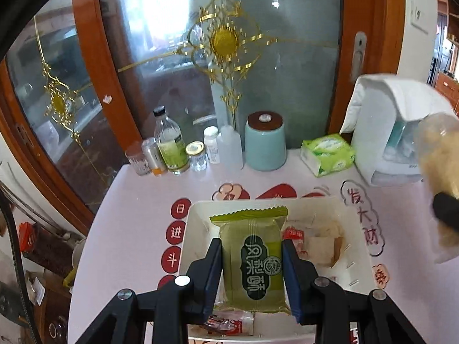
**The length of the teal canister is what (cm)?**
It's about 15.8 centimetres long.

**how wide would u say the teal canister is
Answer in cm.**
That'd be about 10.1 centimetres.

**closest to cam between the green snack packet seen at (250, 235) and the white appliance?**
The green snack packet is closest.

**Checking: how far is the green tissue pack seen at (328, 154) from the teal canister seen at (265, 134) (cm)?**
I get 17.5 centimetres.

